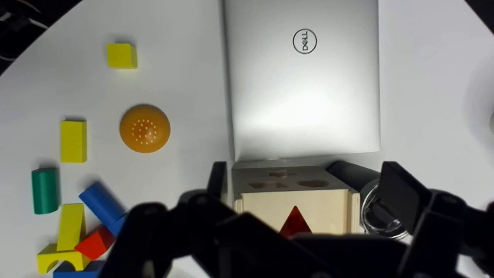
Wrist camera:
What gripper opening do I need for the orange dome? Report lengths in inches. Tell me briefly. Around 2.8 inches across.
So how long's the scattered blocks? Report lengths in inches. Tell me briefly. close to 2.3 inches
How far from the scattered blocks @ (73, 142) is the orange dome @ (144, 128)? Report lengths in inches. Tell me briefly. Somewhere around 4.0 inches.
